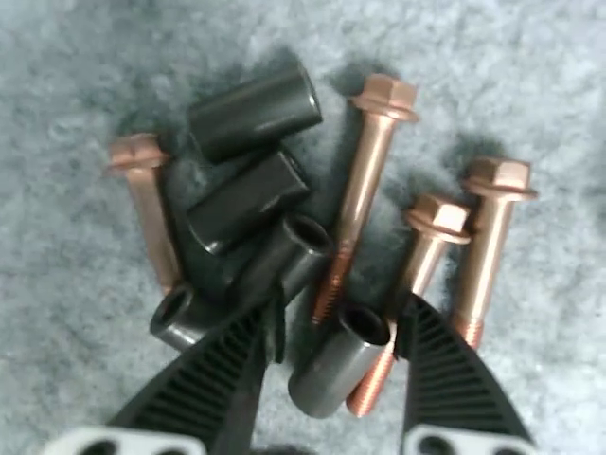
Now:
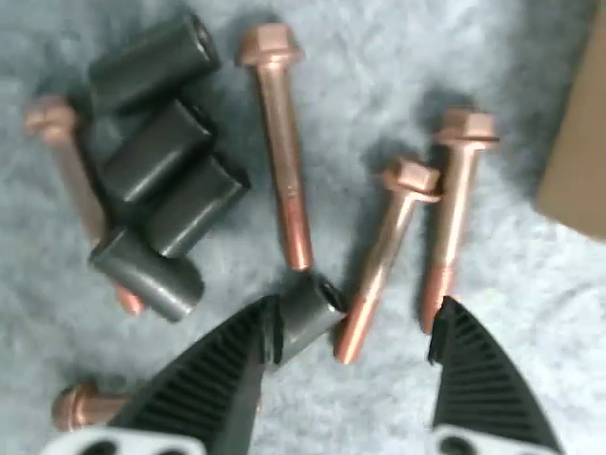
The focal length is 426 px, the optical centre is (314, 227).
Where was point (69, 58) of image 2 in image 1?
[160, 94]
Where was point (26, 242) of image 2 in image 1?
[86, 281]
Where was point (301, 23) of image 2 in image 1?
[412, 78]
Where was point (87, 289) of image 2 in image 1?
[145, 337]
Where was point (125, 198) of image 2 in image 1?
[206, 248]
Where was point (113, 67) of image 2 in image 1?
[214, 112]
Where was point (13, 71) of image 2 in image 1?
[97, 103]
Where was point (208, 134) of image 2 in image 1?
[305, 187]
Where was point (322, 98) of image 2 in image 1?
[425, 156]
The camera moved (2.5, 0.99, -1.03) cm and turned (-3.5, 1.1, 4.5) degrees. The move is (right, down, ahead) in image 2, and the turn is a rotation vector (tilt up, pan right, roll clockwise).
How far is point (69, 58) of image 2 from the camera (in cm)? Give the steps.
In image 1: (160, 94)
Lens distortion: small
Corrected for the turn = (160, 94) rotated by (3.5, -1.1, -4.5) degrees = (136, 77)
Disparity in x = 136 − 69 = 67 px
Pixels from centre = 136 − 314 = -178 px
Depth = (focal length × move right − pixels from centre × move ahead) / disparity = (426 × 2.5 − (-178) × (-1.03)) / 67 = (1065 − 183.34) / 67 = 881.66 / 67 = 13.2 cm
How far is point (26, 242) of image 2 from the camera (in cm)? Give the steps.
In image 1: (86, 281)
Lens distortion: small
Corrected for the turn = (86, 281) rotated by (3.5, -1.1, -4.5) degrees = (81, 273)
Disparity in x = 81 − 26 = 55 px
Pixels from centre = 81 − 314 = -233 px
Depth = (focal length × move right − pixels from centre × move ahead) / disparity = (426 × 2.5 − (-233) × (-1.03)) / 55 = (1065 − 239.99) / 55 = 825.01 / 55 = 15.0 cm
